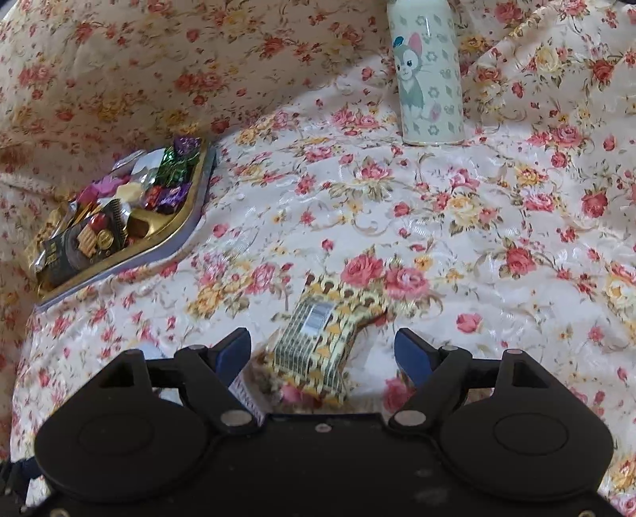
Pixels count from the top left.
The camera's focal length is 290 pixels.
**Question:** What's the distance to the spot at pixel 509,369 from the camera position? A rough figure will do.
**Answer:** 7 cm

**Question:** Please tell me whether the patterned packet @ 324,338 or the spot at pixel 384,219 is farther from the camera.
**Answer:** the spot at pixel 384,219

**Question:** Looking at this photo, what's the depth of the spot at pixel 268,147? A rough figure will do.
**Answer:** 32 cm

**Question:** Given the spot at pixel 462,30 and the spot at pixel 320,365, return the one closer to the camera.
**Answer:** the spot at pixel 320,365

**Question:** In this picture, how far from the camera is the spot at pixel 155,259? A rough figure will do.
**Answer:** 23 cm

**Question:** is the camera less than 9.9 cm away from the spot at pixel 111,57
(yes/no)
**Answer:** no

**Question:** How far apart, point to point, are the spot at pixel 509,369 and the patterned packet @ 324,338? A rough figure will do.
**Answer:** 10 cm

